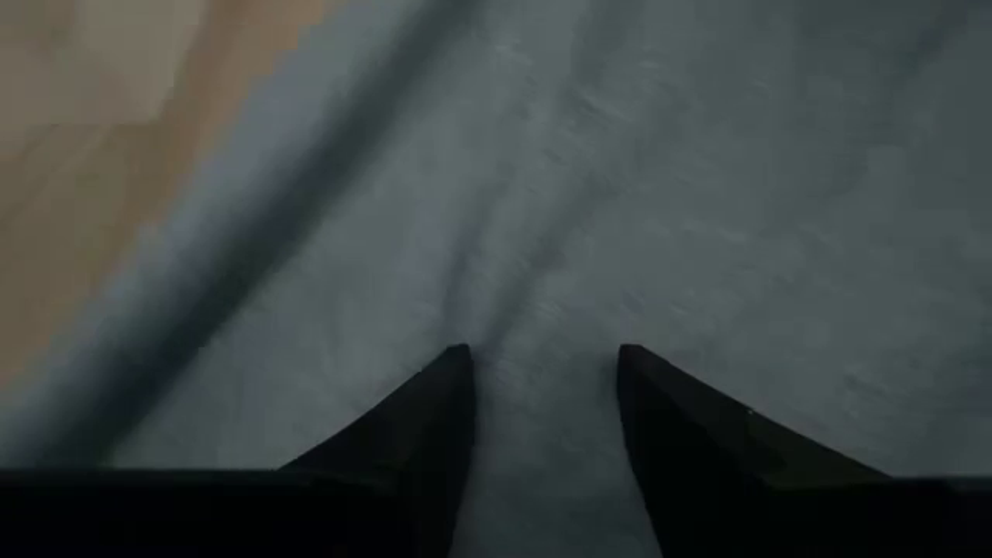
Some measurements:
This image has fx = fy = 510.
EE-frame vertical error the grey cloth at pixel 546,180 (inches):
up by 1.4
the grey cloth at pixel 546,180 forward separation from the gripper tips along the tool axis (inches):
1.3
